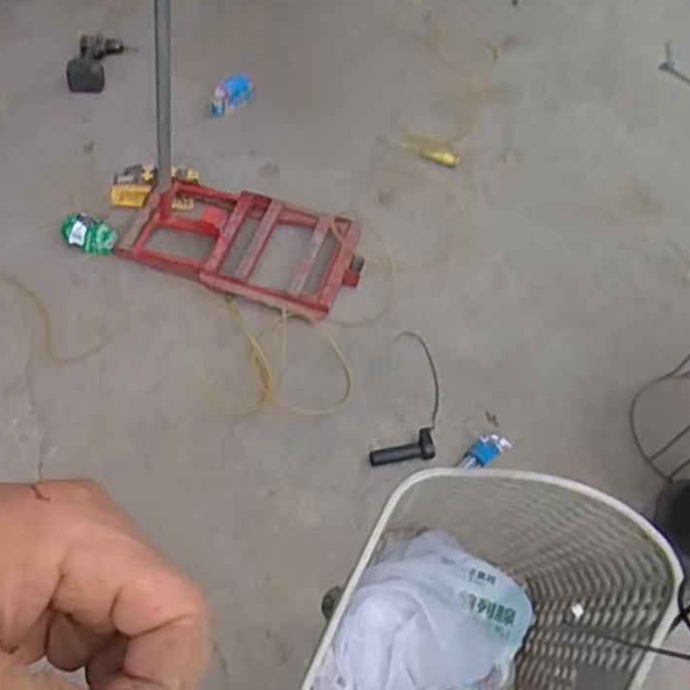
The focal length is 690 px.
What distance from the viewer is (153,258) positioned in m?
1.761

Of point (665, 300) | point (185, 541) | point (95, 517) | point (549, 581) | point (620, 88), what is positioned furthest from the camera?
point (620, 88)

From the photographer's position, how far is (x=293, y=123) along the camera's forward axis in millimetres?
1996

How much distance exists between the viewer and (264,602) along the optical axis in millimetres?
1296

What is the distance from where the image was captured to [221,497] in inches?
56.90

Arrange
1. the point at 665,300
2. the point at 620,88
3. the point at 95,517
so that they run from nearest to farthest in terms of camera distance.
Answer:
the point at 95,517, the point at 665,300, the point at 620,88

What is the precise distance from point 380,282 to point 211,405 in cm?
52.7

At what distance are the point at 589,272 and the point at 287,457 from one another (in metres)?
0.920

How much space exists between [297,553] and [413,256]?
83.6cm

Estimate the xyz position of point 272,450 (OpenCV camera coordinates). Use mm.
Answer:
(-164, 237, 1529)

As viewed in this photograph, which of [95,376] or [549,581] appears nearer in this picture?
[549,581]

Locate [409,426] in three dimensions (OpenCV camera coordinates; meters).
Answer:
(0.136, 0.180, 1.550)

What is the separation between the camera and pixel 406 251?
182.8 centimetres

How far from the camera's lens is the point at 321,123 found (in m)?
1.989

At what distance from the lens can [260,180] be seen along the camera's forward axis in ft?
6.477

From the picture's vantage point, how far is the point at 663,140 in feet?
7.207

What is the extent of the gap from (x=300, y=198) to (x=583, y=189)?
0.788 metres

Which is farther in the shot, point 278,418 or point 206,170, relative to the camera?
point 206,170

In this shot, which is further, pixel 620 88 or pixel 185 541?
pixel 620 88

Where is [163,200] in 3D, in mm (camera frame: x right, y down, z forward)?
(-471, -373, 1767)

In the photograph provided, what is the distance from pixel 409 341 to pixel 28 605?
1.541 metres

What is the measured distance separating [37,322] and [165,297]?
11.99 inches

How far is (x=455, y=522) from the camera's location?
76.0 cm
